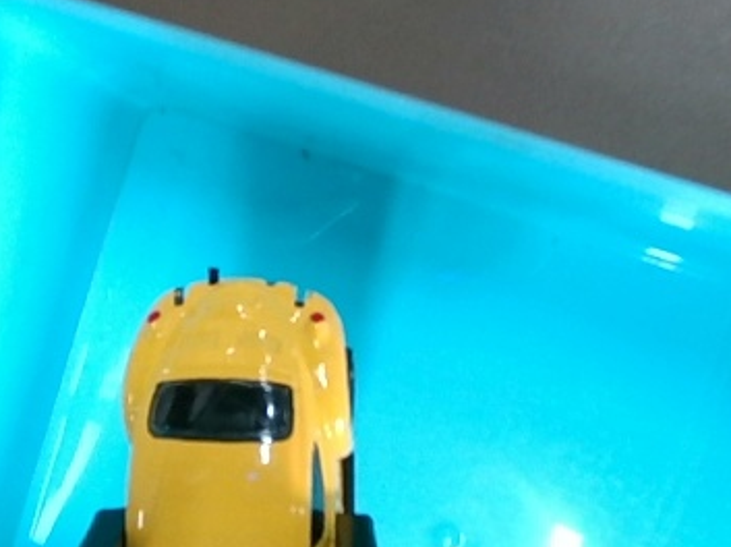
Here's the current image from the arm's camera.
measured depth of the point at 427,516 (cm) = 27.3
depth reading for the point at 717,25 (cm) = 25.6
the point at 417,324 distance from viewpoint (cm) = 27.1
relative depth the point at 50,394 wrt the point at 556,168 (cm) = 9.7
depth at the point at 485,541 (cm) = 27.1
3D dist the point at 417,324 to the point at 427,516 (cm) = 6.5
distance between the point at 135,398 and the point at 50,394 (cm) = 15.6
